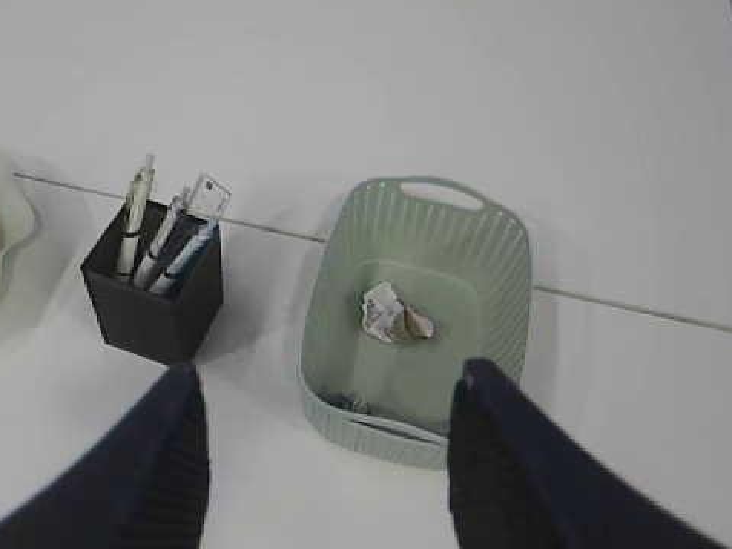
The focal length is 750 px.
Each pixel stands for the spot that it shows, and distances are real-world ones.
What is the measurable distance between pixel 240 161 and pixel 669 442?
440 millimetres

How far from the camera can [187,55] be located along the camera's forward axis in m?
0.786

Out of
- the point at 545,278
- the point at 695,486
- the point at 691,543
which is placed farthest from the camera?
the point at 545,278

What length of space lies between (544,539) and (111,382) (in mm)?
546

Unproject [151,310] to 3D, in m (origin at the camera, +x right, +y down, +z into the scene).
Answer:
(-0.149, 0.025, 0.520)

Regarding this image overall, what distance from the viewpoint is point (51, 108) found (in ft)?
2.380

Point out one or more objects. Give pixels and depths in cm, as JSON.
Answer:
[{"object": "pen holder", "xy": [154, 289], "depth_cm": 54.3}, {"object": "basket", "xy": [346, 348], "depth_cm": 61.3}]

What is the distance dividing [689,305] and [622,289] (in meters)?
0.058

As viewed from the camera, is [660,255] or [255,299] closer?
[255,299]

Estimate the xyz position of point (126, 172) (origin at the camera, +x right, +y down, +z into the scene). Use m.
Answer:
(-0.225, -0.096, 0.693)

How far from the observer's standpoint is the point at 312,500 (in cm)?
54.8

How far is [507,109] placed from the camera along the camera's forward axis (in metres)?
0.792

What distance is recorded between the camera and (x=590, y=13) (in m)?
0.893

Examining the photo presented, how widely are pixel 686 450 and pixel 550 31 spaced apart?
49.4 cm

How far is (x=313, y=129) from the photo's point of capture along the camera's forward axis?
2.455 feet

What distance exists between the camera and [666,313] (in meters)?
0.671

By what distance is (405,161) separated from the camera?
0.737m

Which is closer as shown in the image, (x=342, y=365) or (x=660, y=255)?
(x=342, y=365)
